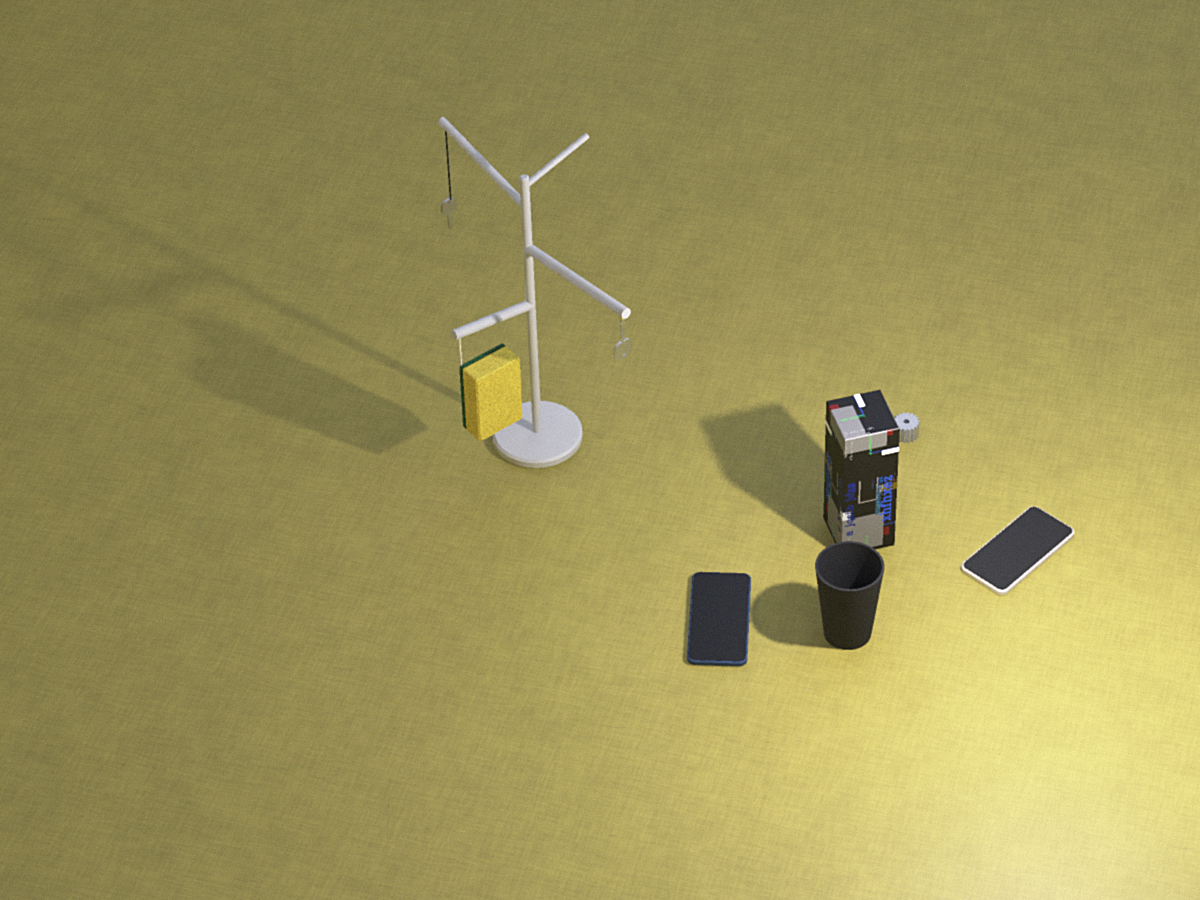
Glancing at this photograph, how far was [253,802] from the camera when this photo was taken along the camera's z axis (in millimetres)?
4087

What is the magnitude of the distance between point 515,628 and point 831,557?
15.09 inches

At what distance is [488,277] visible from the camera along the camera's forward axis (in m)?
4.717

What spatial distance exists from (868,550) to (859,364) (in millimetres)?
446

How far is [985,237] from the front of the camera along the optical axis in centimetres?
474.8

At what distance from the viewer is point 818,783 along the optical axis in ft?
13.406

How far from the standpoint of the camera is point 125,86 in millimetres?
5022

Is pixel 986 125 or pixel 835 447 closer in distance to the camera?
pixel 835 447

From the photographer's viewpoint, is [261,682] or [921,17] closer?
[261,682]

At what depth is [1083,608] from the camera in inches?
168.06

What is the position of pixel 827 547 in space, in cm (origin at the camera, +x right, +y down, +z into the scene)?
(26.3, 11.3, 419.4)

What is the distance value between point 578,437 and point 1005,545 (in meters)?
0.547

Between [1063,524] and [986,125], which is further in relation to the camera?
[986,125]

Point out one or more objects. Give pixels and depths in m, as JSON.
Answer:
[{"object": "key", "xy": [623, 345], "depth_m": 4.203}, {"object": "sponge", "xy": [491, 392], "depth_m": 4.329}]

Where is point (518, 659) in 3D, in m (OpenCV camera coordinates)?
(-0.095, 0.245, 4.233)

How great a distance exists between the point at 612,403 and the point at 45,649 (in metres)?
0.780

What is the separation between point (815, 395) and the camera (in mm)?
4541

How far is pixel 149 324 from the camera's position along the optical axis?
183.78 inches
